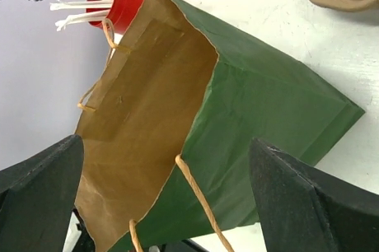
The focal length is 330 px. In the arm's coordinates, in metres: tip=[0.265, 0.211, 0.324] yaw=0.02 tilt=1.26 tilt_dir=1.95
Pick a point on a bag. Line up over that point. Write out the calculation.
Bag: pixel (254, 112)
Where the gripper would land: (378, 163)
Gap right in the picture: about -0.024 m
Gap up in the picture: about 0.033 m
Picture right, in the arm's axes = (cos(yaw), sin(yaw)) = (cos(0.02), sin(0.02)) = (1.000, 0.020)
Picture up, in the arm's axes = (-sin(yaw), cos(yaw)) = (-0.020, 1.000)
Move = gap right * picture right + gap up * picture up = -0.024 * (1.000, 0.020) + 0.033 * (-0.020, 1.000) = (-0.025, 0.033) m
Target = tip + move = (0.265, 0.211) + (-0.025, 0.033) = (0.240, 0.244) m
Distance to move = sqrt((-0.025)^2 + 0.033^2) = 0.041 m
Lined up before moving (within 0.02 m)? 0.041 >= 0.02, so no
